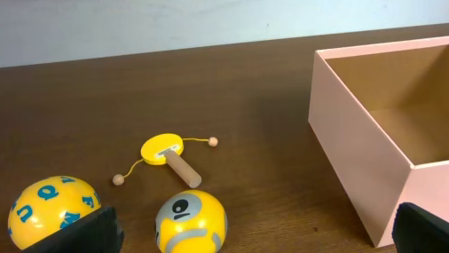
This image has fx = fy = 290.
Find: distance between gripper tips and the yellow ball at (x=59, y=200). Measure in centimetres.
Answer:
The gap is 20.5 centimetres.
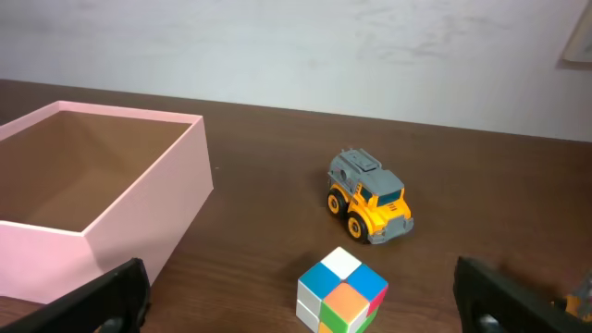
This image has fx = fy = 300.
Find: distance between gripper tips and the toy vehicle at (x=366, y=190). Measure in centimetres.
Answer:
The gap is 22.5 centimetres.
